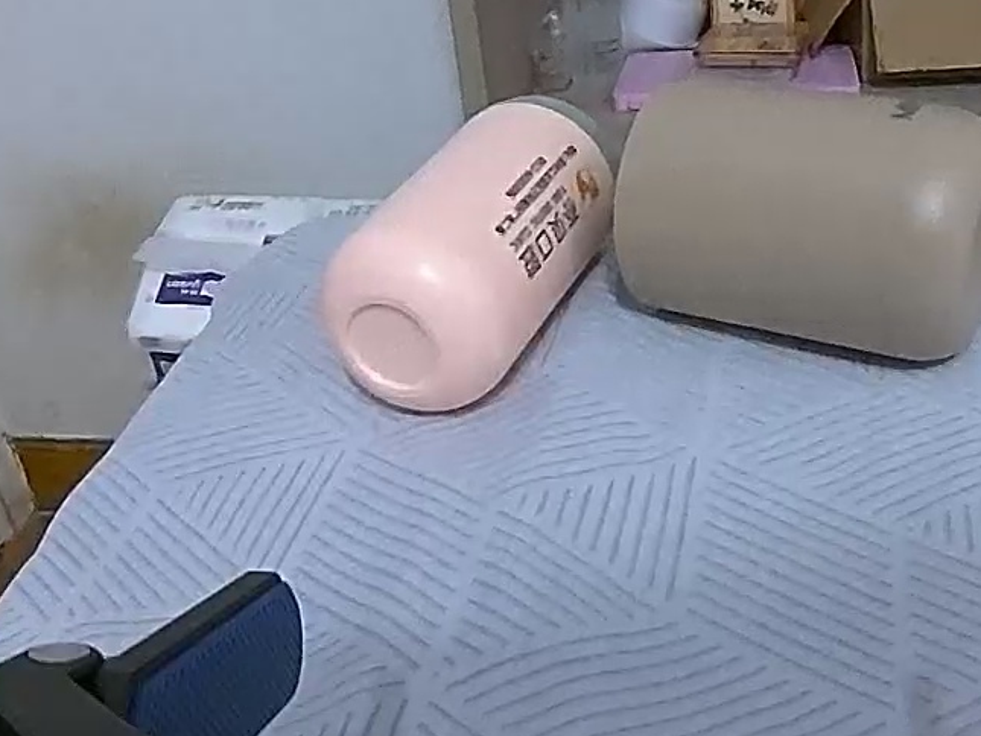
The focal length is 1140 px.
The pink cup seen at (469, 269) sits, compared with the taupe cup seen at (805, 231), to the left in the photo.
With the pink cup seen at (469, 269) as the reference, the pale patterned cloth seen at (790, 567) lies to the right in the picture.
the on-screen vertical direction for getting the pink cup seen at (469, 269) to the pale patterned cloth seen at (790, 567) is down
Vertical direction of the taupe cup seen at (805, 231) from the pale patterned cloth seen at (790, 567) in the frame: up
